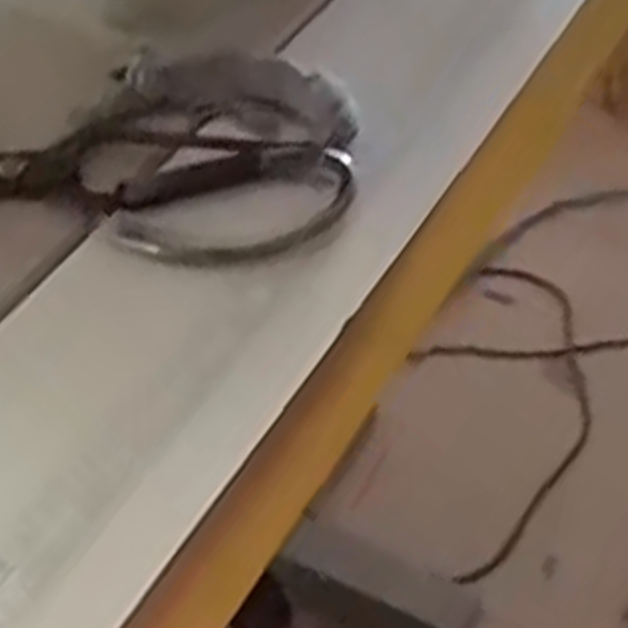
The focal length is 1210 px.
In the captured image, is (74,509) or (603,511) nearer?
(74,509)

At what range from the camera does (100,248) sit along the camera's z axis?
1.375ft

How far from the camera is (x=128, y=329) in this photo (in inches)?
15.71

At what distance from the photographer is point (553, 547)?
1188mm

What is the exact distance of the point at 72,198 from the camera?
17.12 inches

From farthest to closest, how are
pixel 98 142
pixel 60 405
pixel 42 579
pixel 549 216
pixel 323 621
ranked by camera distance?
pixel 549 216 > pixel 323 621 > pixel 98 142 > pixel 60 405 > pixel 42 579

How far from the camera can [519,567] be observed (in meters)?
1.176

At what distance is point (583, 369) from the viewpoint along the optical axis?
128.6 cm

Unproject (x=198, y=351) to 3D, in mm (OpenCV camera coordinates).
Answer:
(-37, 12, 391)

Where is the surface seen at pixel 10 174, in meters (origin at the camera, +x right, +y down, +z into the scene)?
(-0.109, -0.051, 0.440)

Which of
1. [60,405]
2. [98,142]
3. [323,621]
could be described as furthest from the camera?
[323,621]

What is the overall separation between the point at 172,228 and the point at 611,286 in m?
1.213

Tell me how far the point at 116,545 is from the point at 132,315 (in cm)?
11.7

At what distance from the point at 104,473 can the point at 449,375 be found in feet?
2.928

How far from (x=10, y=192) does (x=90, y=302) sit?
6.0 cm

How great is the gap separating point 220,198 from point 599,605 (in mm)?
859

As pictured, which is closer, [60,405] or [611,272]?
[60,405]

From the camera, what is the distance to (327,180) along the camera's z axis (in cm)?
44.4

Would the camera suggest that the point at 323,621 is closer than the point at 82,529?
No

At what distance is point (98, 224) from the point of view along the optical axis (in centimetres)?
42.9

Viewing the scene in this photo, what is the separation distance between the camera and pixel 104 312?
1.327ft

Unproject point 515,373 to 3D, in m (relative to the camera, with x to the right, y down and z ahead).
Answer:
(0.211, 0.063, 1.266)

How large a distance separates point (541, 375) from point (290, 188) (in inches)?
35.28
